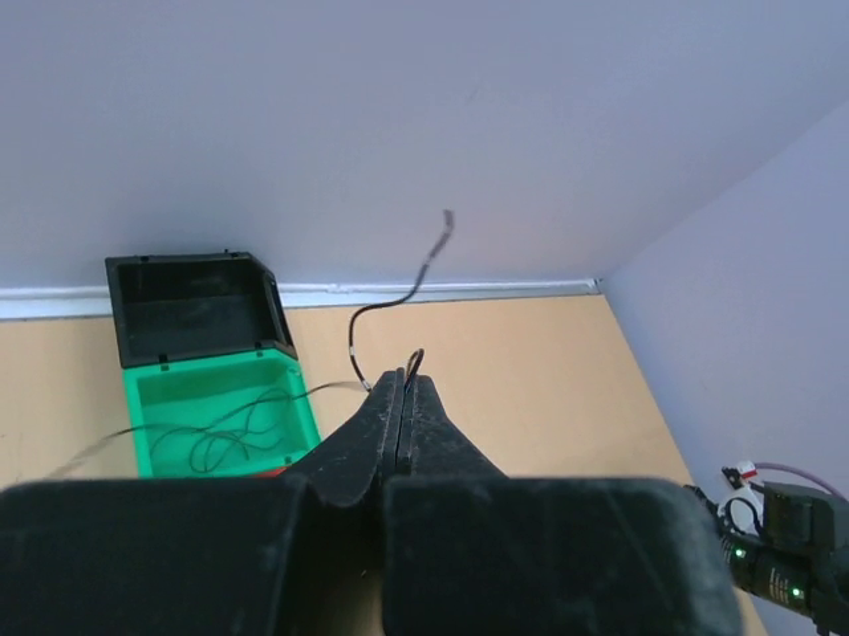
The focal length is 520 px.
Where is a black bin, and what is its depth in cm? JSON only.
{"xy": [204, 305], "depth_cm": 61.0}
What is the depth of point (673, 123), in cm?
60.7
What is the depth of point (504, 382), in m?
0.772
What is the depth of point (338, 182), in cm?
53.2
